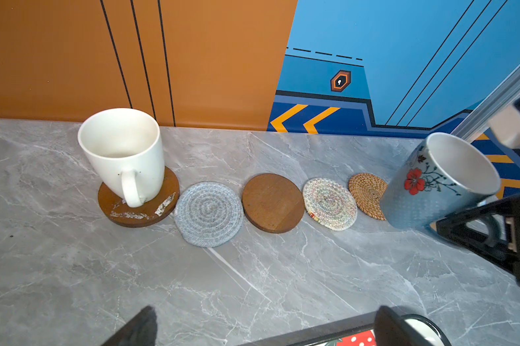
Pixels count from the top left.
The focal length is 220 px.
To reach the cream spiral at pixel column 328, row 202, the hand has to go right.
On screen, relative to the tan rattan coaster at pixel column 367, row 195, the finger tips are lower.
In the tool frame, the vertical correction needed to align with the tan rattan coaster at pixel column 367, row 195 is 113 millimetres down.
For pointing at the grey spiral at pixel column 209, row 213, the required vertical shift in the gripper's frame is down.
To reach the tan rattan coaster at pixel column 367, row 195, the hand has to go right.
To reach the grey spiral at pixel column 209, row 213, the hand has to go left.
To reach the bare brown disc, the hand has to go right.
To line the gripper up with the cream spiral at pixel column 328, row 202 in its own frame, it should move 119 millimetres right and 108 millimetres down.
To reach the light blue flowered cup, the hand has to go right.
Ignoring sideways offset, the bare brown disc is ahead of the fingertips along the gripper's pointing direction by 266 millimetres.
